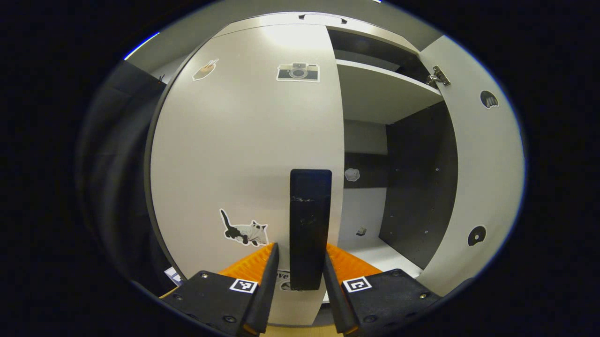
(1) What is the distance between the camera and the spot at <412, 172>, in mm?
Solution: 325
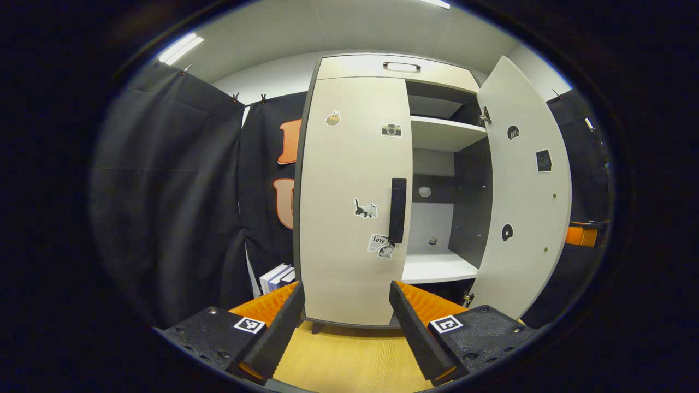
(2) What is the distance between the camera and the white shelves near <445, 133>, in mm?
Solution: 433
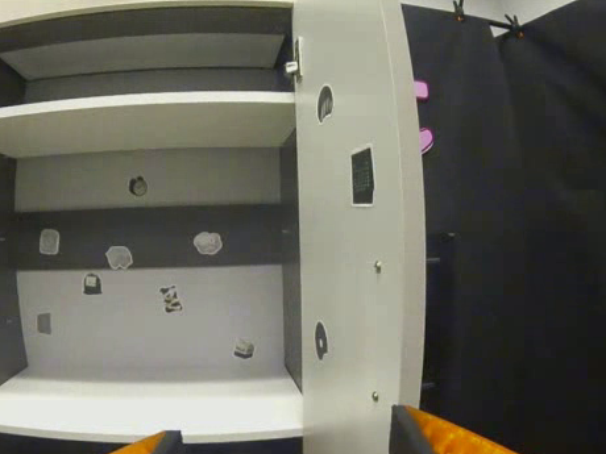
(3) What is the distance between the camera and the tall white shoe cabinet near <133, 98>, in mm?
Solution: 402
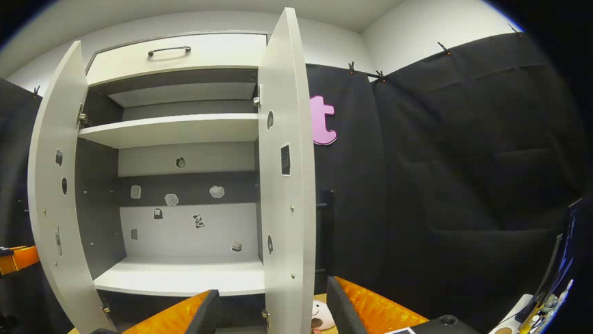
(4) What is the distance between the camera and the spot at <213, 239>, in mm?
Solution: 648
